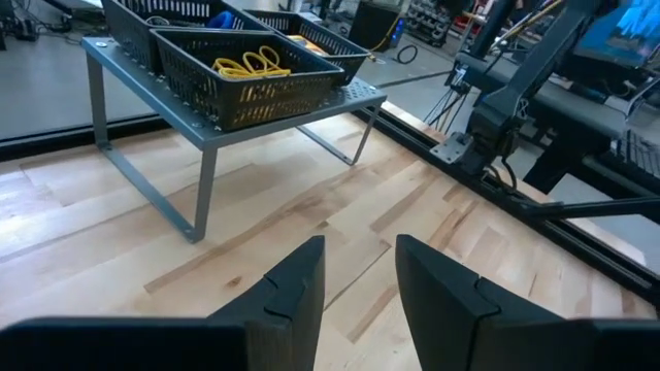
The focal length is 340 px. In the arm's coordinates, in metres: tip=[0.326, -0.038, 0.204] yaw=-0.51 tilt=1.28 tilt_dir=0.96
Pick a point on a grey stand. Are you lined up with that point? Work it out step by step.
Grey stand: pixel (358, 96)
Going straight down, the gripper lands: below the picture
Gap right in the picture ≈ 0.055 m
Gap up in the picture ≈ 0.378 m
Picture right, in the arm's axes = (cos(yaw), sin(yaw)) = (cos(-0.51), sin(-0.51)) = (0.873, -0.488)
Picture up, in the arm's axes = (-sin(yaw), cos(yaw)) = (0.488, 0.873)
Move = gap right × picture right + gap up × picture up = 0.055 × (0.873, -0.488) + 0.378 × (0.488, 0.873) = (0.232, 0.303) m
New position = tip + move = (0.326, -0.038) + (0.232, 0.303) = (0.558, 0.265) m
Distance to move = √(0.232² + 0.303²) = 0.382 m
Lined up (within 0.02 m)? 0.382 ≥ 0.02, so no
